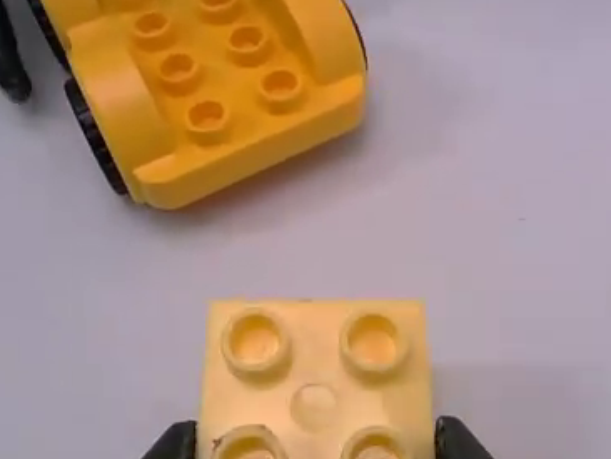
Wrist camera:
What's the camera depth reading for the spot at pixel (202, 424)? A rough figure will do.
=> 0.09 m
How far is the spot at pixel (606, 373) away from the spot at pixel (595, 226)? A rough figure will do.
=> 0.03 m
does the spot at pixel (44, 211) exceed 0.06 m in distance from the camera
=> yes
